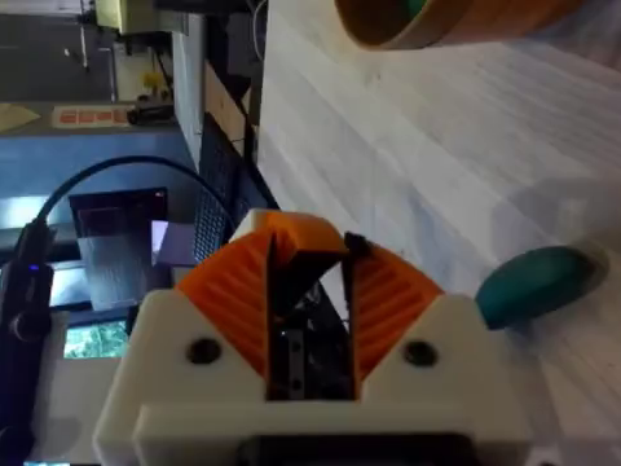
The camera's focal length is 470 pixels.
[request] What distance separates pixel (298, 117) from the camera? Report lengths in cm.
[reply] 63.7 cm
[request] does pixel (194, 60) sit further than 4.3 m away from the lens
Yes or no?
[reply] no
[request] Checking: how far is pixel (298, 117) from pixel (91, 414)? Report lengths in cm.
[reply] 47.1 cm
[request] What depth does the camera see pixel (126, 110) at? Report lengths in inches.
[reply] 132.9 in
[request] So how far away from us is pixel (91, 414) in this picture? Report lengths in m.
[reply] 0.254 m
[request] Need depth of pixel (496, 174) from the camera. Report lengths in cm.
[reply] 30.7 cm
